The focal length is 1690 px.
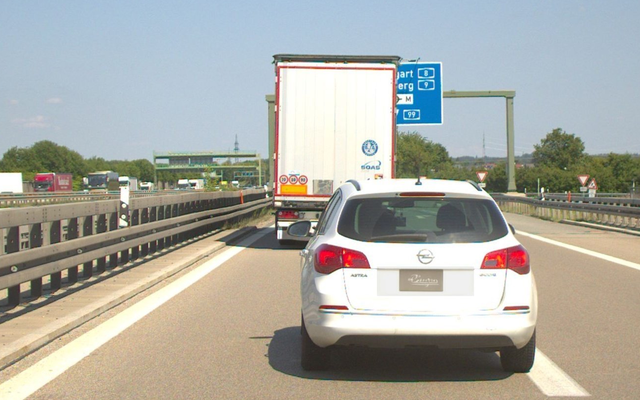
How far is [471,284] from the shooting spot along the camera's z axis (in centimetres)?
1152

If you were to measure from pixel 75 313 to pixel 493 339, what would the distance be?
7055 millimetres

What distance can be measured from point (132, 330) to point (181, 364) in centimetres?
293

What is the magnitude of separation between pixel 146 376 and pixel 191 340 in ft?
9.00

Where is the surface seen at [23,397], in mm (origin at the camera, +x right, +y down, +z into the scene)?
(-2003, 1327, 11430)

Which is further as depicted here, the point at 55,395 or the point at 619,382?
the point at 619,382

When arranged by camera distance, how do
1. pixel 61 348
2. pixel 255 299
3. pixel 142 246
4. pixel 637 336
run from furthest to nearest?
pixel 142 246
pixel 255 299
pixel 637 336
pixel 61 348

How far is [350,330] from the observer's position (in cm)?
1139

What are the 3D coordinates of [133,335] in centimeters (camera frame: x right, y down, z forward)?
(-174, 125, 1577)

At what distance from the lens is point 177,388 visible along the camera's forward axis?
39.3 ft

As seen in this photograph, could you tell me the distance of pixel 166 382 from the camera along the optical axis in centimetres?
1231

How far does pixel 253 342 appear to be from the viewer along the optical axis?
1537 centimetres

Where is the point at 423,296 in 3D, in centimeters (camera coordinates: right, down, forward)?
(71, 65, 1150)

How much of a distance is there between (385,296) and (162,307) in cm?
807

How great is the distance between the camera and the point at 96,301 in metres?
19.0

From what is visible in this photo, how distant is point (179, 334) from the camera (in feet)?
52.3

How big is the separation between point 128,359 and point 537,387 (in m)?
3.55

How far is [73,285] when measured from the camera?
20751 mm

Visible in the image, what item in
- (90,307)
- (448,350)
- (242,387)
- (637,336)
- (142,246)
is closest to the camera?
(448,350)

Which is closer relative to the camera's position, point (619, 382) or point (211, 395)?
point (211, 395)

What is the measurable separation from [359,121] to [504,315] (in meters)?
23.0

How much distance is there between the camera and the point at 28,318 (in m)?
16.7
